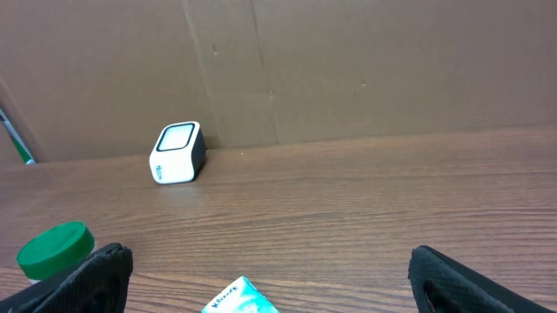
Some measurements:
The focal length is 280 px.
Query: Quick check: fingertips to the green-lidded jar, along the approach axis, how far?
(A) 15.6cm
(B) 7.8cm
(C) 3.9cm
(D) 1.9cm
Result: A
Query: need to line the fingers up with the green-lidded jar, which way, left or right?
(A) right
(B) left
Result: B
